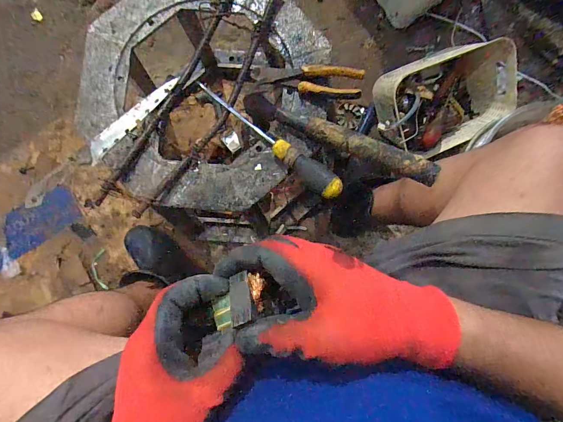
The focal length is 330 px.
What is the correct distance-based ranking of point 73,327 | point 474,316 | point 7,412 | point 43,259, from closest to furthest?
1. point 474,316
2. point 7,412
3. point 73,327
4. point 43,259

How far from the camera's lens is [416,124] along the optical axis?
721 millimetres

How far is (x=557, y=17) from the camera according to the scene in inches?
31.97

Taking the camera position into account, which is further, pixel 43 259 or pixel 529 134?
pixel 43 259

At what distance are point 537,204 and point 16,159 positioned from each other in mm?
1144

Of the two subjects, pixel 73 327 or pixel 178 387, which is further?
pixel 73 327

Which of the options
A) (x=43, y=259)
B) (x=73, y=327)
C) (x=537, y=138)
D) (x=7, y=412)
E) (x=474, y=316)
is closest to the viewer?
(x=474, y=316)

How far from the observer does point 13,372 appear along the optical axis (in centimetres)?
36.0

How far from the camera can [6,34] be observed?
944 mm

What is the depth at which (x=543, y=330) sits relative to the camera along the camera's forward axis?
0.763 ft

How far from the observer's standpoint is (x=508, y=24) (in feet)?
2.890

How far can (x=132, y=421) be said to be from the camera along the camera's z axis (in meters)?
0.229

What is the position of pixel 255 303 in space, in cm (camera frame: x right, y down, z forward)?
(-1.9, 7.0, 24.7)

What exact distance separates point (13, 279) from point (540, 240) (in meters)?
1.086

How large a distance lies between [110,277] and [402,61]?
0.965 m

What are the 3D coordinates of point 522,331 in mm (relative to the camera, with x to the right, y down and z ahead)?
(171, 85, 228)

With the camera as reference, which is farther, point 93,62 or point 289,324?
point 93,62

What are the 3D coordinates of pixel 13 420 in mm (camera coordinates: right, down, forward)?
(-270, 211, 335)

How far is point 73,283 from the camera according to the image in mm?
827

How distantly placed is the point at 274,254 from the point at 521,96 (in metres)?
0.971

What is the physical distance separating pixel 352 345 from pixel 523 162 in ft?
1.064

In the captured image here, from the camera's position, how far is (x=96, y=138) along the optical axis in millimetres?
515

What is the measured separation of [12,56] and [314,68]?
947mm
